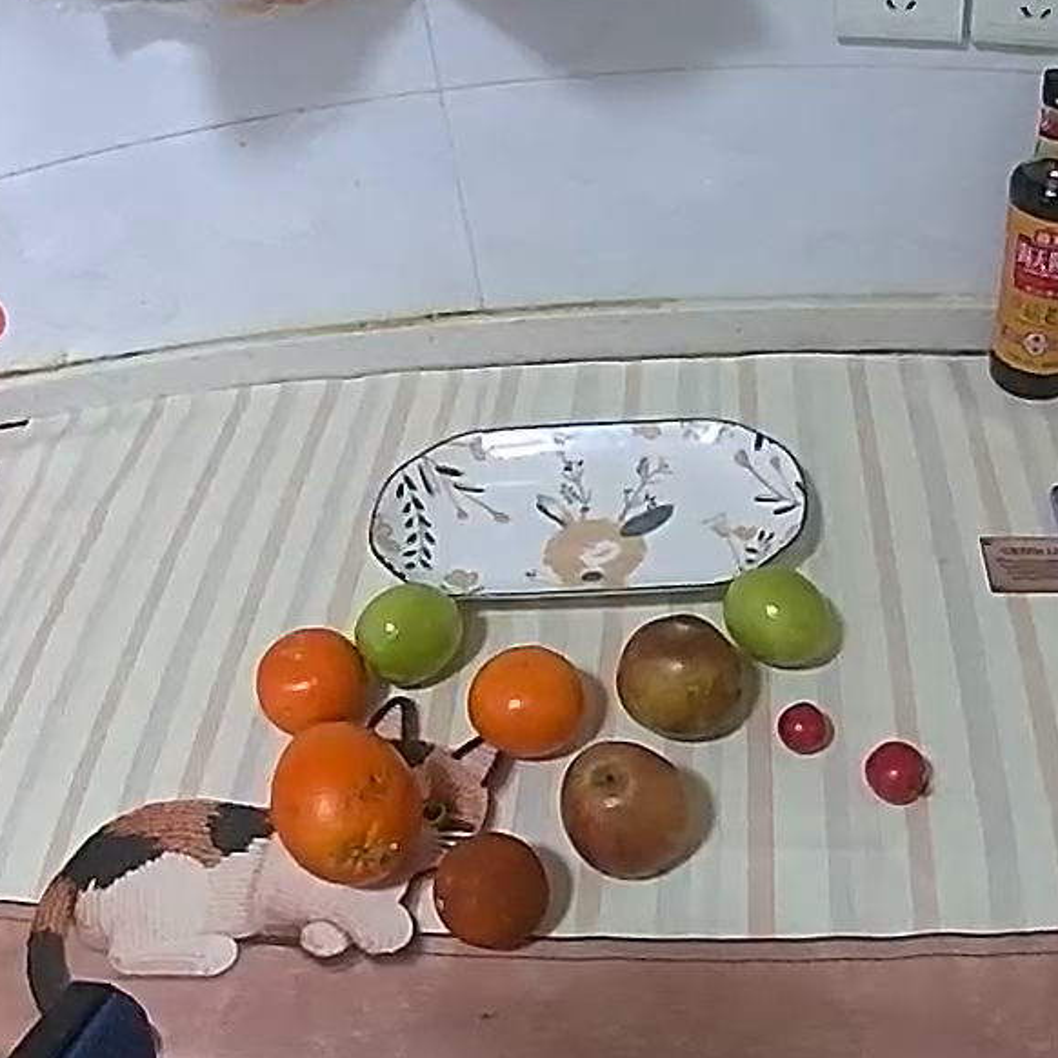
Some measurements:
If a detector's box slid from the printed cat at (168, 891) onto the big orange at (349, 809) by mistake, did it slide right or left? Right.
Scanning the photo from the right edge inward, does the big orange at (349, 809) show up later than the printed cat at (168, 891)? No.
